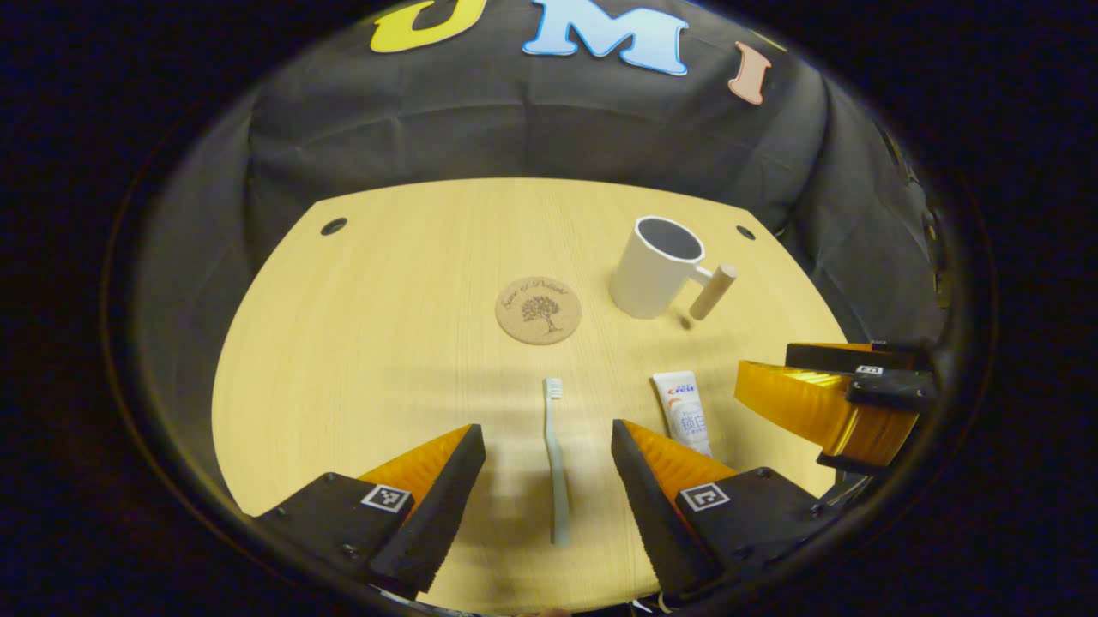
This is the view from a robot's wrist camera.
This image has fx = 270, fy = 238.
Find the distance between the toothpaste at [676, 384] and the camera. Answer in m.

0.238 m

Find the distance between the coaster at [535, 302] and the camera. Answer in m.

0.302 m

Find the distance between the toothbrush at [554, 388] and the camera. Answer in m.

0.241 m

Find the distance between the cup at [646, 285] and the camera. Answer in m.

0.267 m

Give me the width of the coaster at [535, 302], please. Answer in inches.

3.7 in

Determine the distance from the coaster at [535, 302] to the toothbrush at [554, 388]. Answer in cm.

11.2 cm

